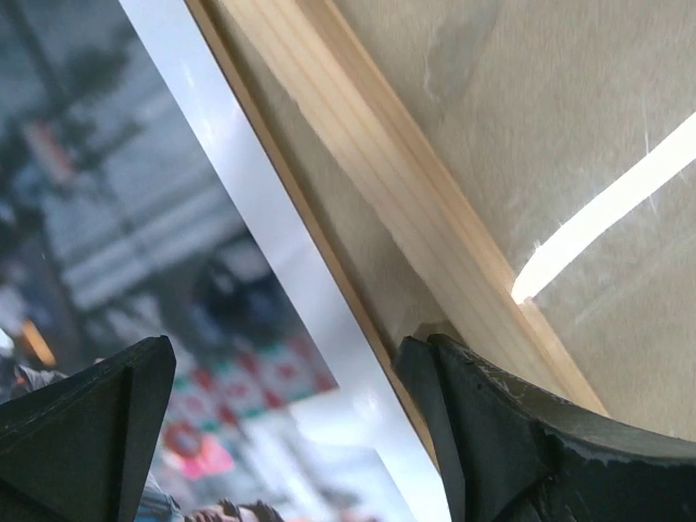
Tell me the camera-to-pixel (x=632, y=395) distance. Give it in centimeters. 14.7 centimeters
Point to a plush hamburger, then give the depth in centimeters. no plush hamburger in view
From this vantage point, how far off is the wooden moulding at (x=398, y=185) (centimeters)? 13.3 centimeters
